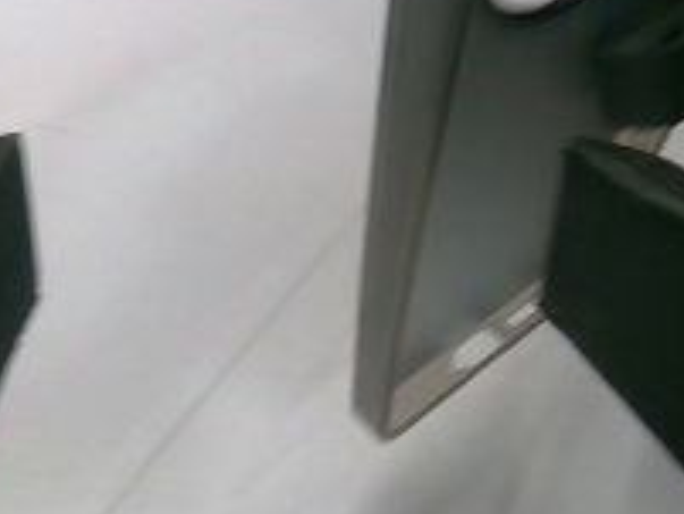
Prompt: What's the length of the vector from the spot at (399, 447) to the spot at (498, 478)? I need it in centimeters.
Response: Just about 3.1 cm.

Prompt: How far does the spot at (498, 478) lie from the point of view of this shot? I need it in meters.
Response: Somewhere near 0.233 m.

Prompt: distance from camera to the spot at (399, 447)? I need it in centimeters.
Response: I'd say 23.1 cm.

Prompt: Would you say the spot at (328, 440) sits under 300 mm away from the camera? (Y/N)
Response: Y

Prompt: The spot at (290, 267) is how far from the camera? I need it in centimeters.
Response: 26.0 cm from the camera.

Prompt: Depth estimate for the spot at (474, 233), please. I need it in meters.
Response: The spot at (474, 233) sits about 0.154 m away.

